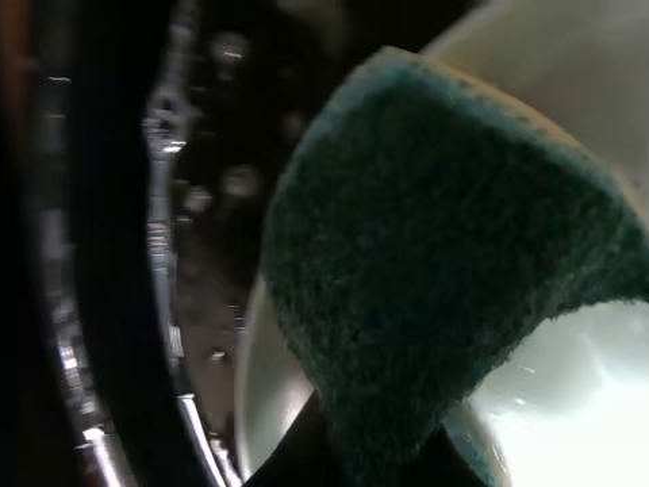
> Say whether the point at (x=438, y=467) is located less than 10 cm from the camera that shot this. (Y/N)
Y
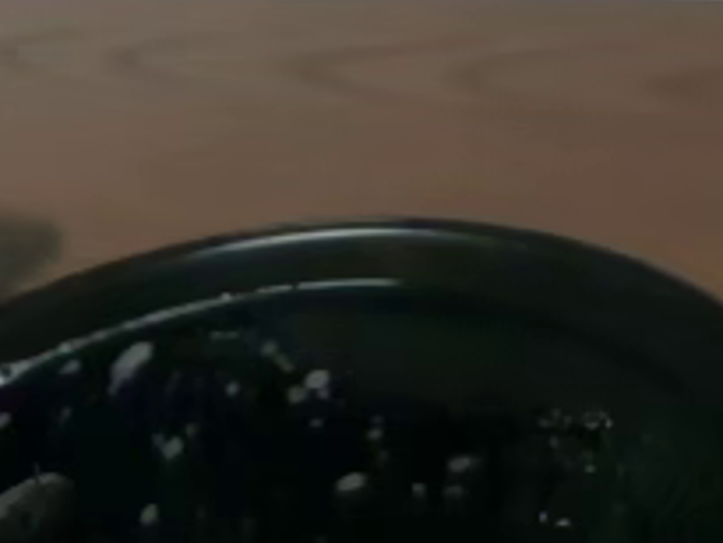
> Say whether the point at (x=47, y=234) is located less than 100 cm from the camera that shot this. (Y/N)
Y
